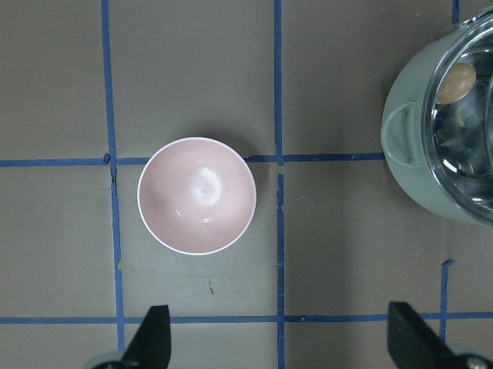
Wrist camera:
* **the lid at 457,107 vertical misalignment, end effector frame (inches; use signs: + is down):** -4.9
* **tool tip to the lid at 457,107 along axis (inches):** 12.6
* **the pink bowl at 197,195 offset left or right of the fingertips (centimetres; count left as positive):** +8.8
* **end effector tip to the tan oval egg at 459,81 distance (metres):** 0.404
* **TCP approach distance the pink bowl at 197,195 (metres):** 0.349
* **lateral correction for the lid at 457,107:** right
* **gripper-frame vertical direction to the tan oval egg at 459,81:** up
